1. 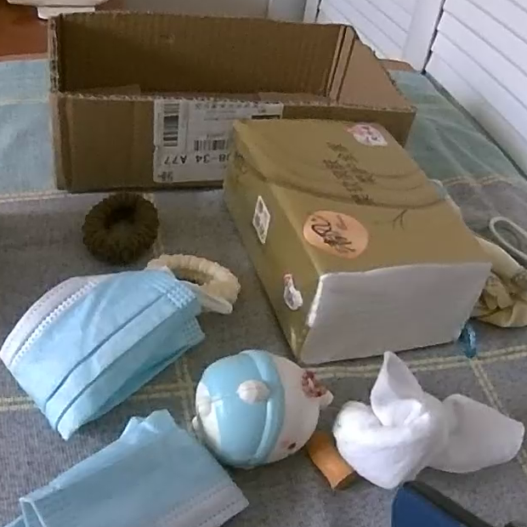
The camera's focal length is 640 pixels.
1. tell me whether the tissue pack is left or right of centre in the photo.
right
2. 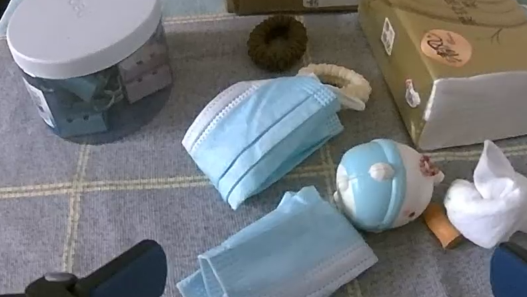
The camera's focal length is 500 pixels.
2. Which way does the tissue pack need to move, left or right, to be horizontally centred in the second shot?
left
